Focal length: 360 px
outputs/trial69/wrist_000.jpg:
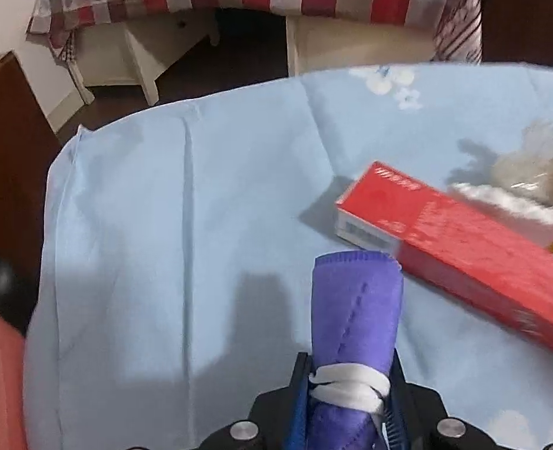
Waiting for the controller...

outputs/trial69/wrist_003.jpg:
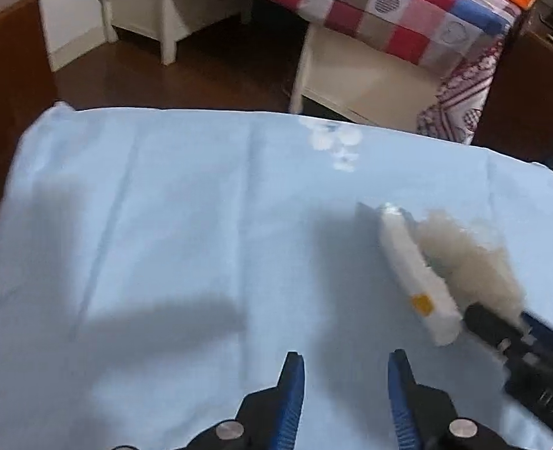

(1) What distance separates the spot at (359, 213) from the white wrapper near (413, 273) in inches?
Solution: roughly 2.5 in
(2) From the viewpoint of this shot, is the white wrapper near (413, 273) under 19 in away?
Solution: yes
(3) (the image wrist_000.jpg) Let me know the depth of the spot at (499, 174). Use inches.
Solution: About 6.9 in from the camera.
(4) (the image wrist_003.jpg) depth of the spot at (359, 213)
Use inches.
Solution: Depth: 9.9 in.
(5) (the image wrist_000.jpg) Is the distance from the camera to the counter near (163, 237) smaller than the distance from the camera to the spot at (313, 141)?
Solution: yes
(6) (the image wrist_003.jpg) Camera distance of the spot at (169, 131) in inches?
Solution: It's about 10.4 in away.
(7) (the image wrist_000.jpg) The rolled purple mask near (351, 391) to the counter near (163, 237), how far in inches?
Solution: I get 5.5 in.
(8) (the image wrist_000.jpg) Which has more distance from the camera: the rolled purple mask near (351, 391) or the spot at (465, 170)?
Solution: I think the spot at (465, 170).
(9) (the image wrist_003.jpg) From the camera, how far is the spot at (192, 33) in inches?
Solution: 49.9 in.
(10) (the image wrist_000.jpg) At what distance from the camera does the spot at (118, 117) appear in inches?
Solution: It's roughly 45.7 in from the lens.
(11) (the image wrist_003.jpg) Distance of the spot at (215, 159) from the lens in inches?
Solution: It's 10.1 in away.
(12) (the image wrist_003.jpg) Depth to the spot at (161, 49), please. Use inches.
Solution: It's roughly 47.2 in from the lens.
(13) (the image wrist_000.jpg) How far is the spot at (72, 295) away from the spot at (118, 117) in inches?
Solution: Roughly 45.9 in.
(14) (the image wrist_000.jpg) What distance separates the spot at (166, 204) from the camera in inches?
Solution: 8.1 in from the camera.
